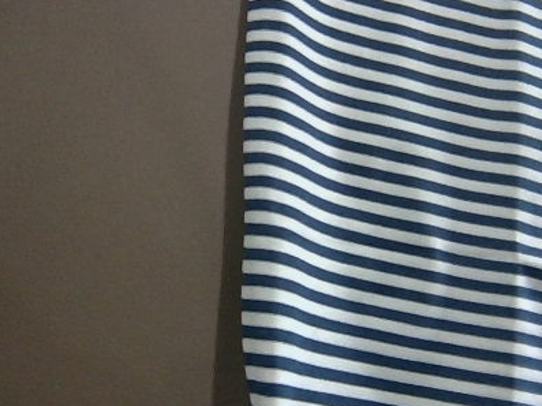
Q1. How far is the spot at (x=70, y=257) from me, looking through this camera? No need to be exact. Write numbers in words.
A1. One hundred seventy-four millimetres

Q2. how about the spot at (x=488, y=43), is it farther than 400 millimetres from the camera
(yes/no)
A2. No

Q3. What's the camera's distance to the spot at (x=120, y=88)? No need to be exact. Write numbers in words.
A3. One hundred eighty-one millimetres

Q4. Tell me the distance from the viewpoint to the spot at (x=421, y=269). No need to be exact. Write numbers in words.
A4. Two hundred two millimetres

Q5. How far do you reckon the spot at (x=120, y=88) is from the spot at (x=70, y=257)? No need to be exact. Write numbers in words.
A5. Fifty millimetres

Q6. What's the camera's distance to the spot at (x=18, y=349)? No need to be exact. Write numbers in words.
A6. One hundred sixty-nine millimetres

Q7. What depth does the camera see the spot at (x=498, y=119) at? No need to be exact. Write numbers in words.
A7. Two hundred sixteen millimetres

